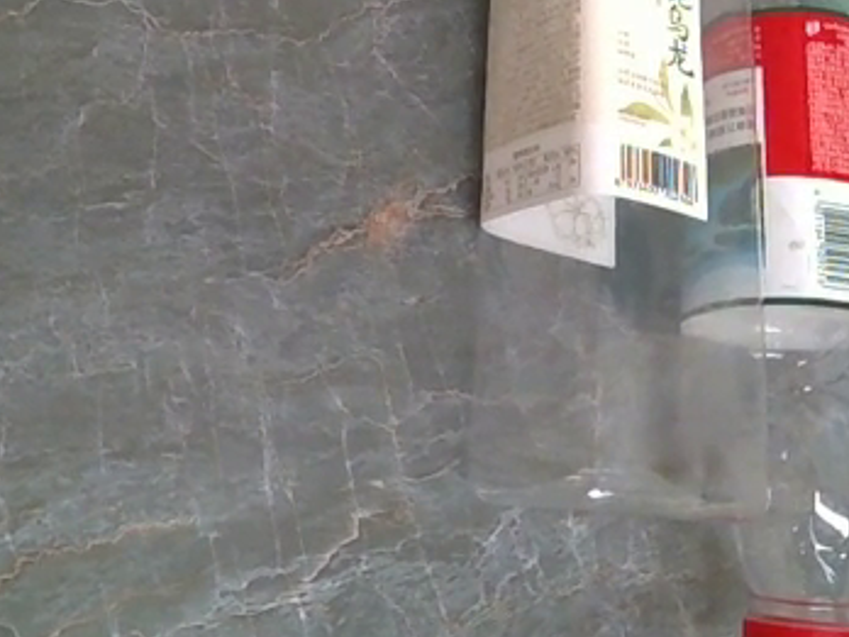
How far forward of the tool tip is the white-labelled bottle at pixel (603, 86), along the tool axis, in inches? 6.0 in
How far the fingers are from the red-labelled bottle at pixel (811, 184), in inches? 8.5 in
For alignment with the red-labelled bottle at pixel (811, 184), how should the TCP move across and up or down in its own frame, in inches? Right: 4.6 in / down: 1.5 in
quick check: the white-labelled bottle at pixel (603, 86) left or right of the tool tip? Right
